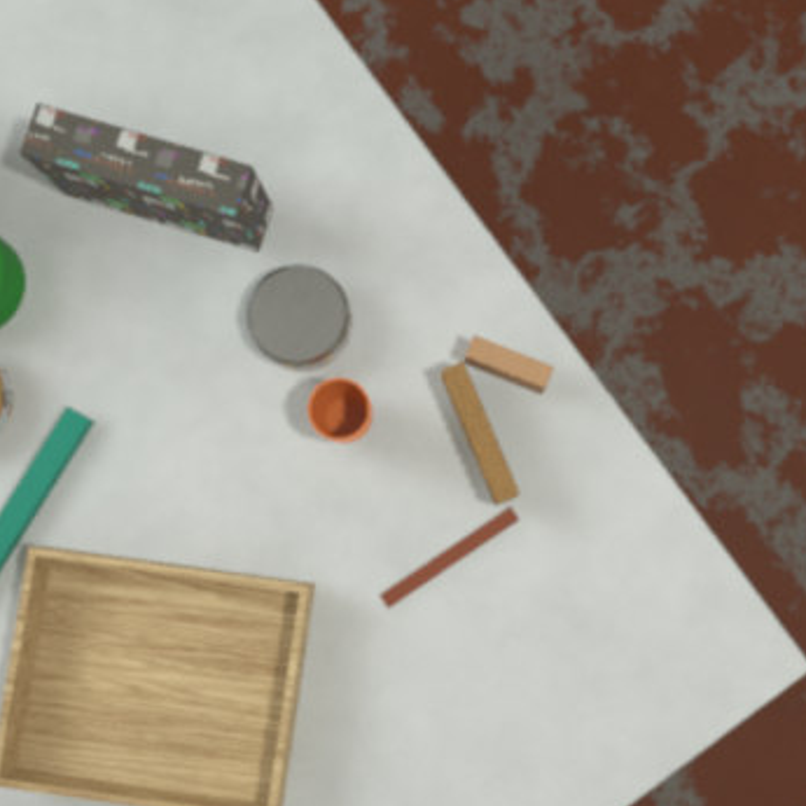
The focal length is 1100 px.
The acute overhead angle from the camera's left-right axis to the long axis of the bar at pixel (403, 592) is 34°.
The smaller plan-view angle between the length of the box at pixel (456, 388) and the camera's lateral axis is 68°.
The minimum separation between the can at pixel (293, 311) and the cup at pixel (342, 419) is 25 mm.
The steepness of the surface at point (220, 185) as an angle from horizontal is 0°.
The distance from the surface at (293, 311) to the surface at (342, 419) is 98 mm.
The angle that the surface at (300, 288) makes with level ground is 0°.
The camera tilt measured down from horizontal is 82°.
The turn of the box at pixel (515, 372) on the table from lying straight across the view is 22°.
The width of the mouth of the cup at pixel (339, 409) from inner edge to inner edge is 45 mm.
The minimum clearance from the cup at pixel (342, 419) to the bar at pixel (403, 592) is 116 mm.
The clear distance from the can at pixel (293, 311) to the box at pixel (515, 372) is 98 mm.
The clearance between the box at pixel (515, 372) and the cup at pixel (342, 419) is 84 mm.
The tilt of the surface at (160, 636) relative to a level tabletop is 0°.
